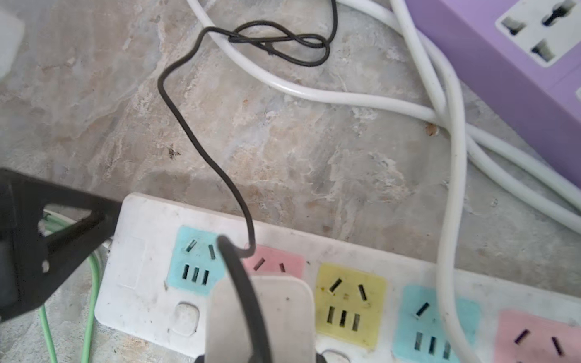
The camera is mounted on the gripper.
Which is further into the scene, the spot at pixel 455,49 or the spot at pixel 114,41?
=> The spot at pixel 114,41
Which is further into the scene, the spot at pixel 269,310 or the spot at pixel 278,135?
=> The spot at pixel 278,135
Which is further into the scene, the spot at pixel 476,225 or the spot at pixel 213,89?
=> The spot at pixel 213,89
